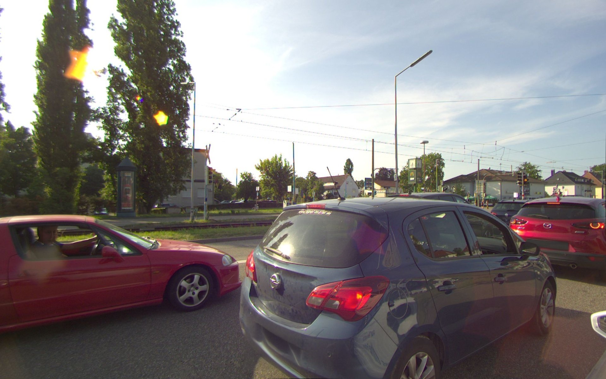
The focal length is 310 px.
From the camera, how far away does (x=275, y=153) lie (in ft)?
205

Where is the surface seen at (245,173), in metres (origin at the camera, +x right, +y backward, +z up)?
(-11.08, -57.18, 3.28)

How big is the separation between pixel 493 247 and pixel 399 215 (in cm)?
181

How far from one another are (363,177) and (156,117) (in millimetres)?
29527

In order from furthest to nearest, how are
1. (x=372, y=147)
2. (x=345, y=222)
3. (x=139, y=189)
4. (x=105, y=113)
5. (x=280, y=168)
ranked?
1. (x=280, y=168)
2. (x=372, y=147)
3. (x=139, y=189)
4. (x=105, y=113)
5. (x=345, y=222)

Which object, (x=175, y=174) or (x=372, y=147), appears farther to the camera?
(x=372, y=147)

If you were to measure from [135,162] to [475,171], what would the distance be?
250 feet

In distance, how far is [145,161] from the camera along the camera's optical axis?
110 ft

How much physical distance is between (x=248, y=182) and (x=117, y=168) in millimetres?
30122

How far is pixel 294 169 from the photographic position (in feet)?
204

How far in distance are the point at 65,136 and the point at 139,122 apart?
843 centimetres

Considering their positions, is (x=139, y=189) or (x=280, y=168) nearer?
(x=139, y=189)

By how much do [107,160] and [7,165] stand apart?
97.9 ft

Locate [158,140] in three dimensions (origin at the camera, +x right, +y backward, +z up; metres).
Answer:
(-15.73, -33.31, 5.26)

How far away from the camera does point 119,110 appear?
38.3m

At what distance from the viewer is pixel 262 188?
61083 mm

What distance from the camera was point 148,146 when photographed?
33.3 metres

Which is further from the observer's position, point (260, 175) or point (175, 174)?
point (260, 175)

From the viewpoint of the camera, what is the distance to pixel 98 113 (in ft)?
104

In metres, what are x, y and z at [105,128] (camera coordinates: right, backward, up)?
(-22.36, -34.82, 6.79)

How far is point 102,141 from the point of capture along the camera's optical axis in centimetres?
3473

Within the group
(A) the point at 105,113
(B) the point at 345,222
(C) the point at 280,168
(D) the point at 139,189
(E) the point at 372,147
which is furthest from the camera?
(C) the point at 280,168

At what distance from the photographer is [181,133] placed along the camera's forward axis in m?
38.5
